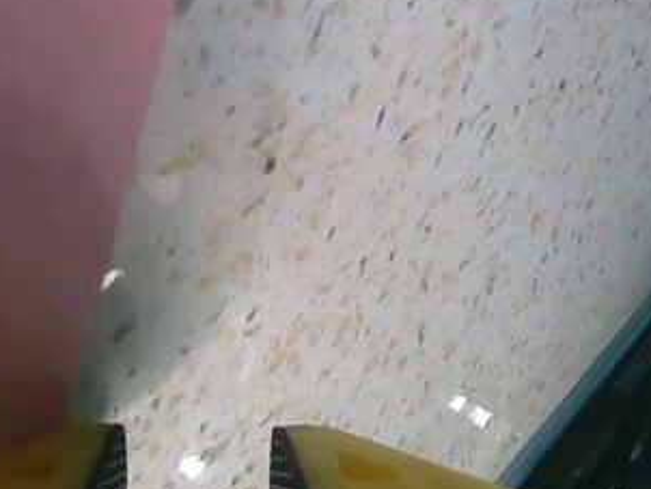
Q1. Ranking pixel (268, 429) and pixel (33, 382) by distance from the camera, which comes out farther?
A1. Pixel (268, 429).

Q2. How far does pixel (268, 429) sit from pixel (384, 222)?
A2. Around 36 mm.

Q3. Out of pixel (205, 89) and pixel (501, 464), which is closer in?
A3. Pixel (205, 89).

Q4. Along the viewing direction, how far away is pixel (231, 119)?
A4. Around 87 mm.

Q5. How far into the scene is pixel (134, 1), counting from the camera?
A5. Around 68 mm.

